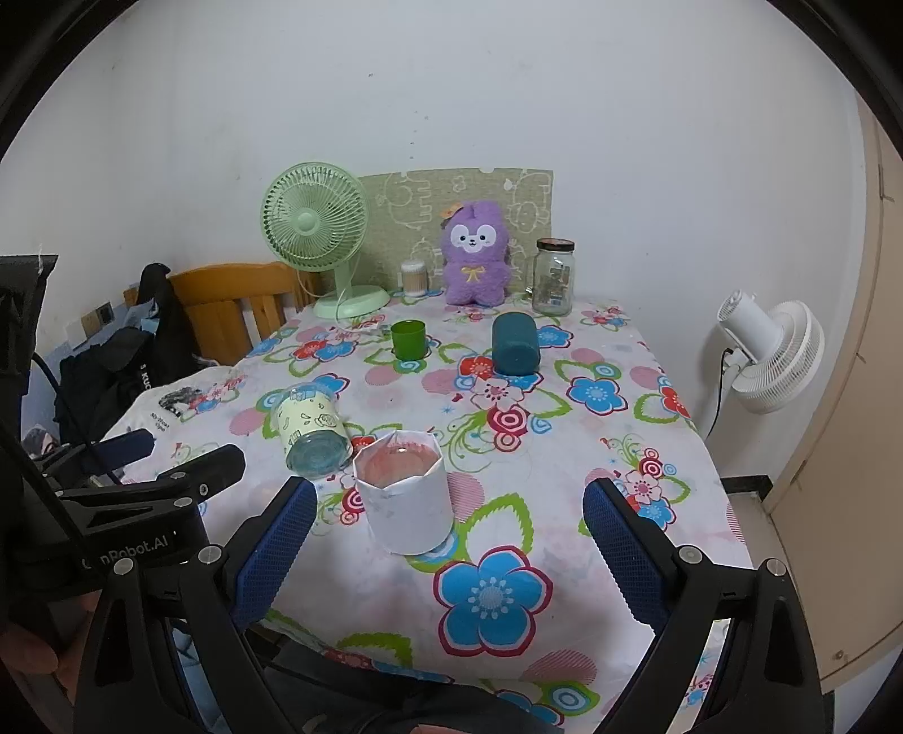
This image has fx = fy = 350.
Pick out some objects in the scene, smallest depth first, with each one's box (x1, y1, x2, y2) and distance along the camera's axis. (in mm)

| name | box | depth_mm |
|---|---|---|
| white paper-wrapped cup | [353, 431, 453, 555] | 222 |
| glass jar with label | [271, 383, 352, 479] | 298 |
| green cup | [391, 320, 428, 361] | 494 |
| green electric fan | [261, 162, 389, 319] | 531 |
| clear glass jar | [532, 238, 575, 316] | 584 |
| purple plush toy | [441, 200, 511, 307] | 644 |
| wooden chair | [169, 263, 317, 365] | 857 |

